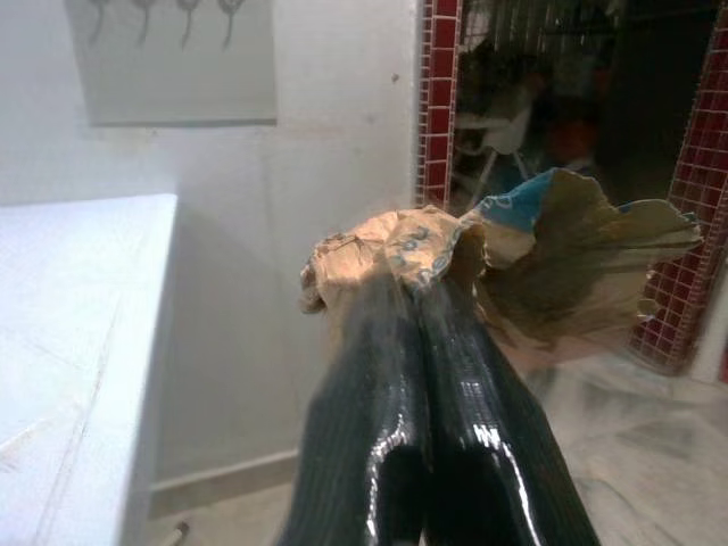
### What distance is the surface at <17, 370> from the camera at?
32.8 cm

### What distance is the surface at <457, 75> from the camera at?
91.1 cm

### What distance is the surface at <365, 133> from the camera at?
92.3 cm

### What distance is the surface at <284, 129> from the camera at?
87.2 cm

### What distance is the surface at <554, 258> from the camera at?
11.9 cm

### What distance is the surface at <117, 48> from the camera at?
74.7 cm

